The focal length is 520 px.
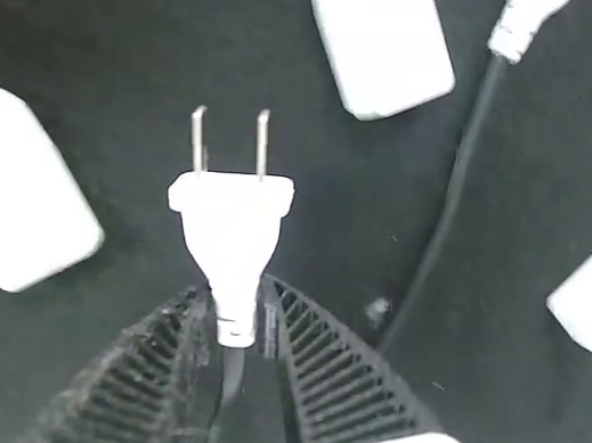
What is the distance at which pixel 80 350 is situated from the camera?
17.1 cm

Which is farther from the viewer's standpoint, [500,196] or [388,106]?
[500,196]

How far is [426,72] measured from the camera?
0.166 meters

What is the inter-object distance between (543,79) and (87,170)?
170 millimetres

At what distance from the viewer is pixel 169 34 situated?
0.523 ft

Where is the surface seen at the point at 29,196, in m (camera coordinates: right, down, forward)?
(-0.076, -0.007, 0.145)

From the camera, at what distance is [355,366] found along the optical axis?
0.323 ft

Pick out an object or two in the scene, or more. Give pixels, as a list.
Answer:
- plug (229, 219)

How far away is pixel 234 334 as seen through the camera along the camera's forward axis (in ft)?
0.393

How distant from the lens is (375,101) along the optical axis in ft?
0.538

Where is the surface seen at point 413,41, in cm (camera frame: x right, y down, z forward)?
(3.6, -5.6, 16.3)

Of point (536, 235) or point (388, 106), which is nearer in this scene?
point (388, 106)

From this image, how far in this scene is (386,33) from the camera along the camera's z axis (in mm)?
160

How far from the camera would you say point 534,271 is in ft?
0.727

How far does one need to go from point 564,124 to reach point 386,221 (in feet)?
0.271

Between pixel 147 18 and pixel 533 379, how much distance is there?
0.701 ft

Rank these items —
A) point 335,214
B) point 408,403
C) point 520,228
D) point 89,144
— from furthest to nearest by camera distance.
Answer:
point 520,228
point 335,214
point 89,144
point 408,403

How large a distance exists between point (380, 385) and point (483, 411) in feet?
0.525
